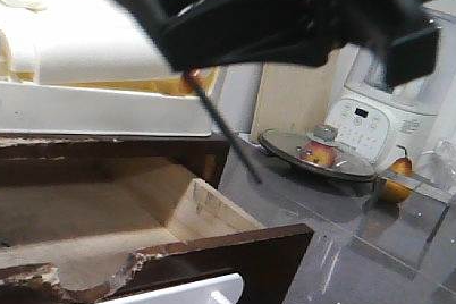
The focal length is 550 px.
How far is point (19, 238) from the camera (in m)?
0.371
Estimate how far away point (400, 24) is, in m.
0.216
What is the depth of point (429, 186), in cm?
110.9
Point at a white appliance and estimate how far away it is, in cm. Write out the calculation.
Position in the image: (377, 118)
Edge pixels: (351, 67), (441, 103)
Size in the image = √((441 - 351)² + (103 - 67)²) = 97 px
Actual size ≈ 19.9 cm
Distance = focal length · actual size / size in the image = 550 · 19.9 / 97 = 112.8 cm
